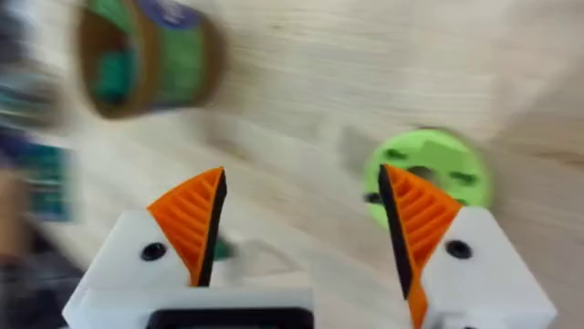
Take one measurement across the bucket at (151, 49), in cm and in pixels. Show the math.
Actual size ≈ 14.8 cm
Edges: (79, 59), (223, 59)
Size in pixels = 223 - 79 = 144 px
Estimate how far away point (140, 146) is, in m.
0.473
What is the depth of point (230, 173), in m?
0.386
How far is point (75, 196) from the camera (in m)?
0.596
